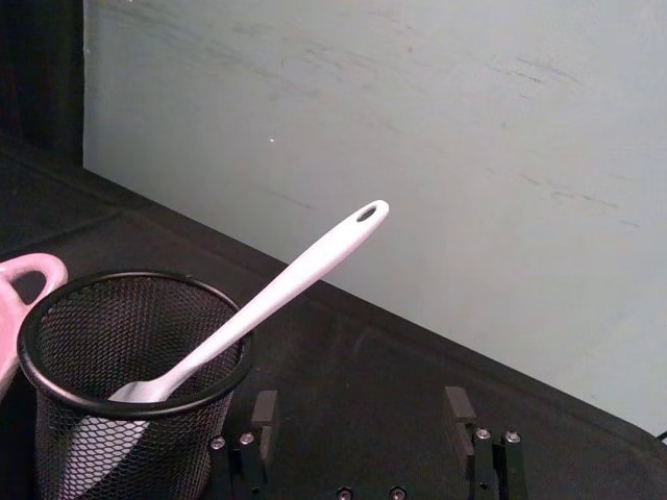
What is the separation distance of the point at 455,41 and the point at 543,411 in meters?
0.50

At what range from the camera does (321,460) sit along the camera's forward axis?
0.28 metres

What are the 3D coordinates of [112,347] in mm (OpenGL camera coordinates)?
(-113, -50, -209)

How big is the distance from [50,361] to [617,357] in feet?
2.63

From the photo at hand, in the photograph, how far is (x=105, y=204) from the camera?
0.43m

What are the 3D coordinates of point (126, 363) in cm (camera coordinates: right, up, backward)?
(-11.0, -6.0, -21.7)

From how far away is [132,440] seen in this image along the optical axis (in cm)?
15.0

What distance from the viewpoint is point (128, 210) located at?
17.21 inches

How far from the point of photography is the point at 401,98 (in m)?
0.64

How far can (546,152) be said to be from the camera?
605 mm

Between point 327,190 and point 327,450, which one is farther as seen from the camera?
point 327,190

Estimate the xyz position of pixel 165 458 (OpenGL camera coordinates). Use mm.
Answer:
(-68, -85, -165)

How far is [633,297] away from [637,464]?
1.230 feet

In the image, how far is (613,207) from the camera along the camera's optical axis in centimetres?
60.5

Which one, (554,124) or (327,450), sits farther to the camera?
(554,124)

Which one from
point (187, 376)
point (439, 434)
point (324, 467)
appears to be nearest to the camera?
point (187, 376)

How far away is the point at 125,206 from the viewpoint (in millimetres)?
443

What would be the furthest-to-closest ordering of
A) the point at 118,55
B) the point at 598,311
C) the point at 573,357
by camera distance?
the point at 118,55 > the point at 573,357 > the point at 598,311

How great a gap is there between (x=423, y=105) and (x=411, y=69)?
0.06 metres

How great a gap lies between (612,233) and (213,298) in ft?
2.09

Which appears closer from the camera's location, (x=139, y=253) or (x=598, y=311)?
(x=139, y=253)

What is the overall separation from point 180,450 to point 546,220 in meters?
0.63

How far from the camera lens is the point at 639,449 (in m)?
0.37
